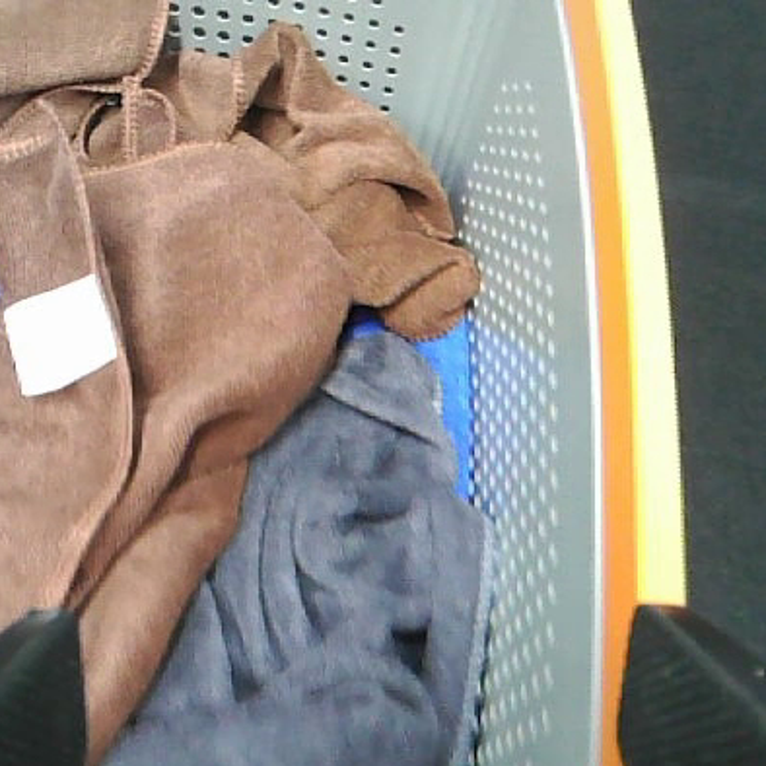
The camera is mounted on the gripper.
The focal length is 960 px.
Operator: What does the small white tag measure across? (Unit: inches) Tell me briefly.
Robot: 1.2 inches
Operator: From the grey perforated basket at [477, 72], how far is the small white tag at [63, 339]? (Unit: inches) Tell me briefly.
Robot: Looks like 7.7 inches.
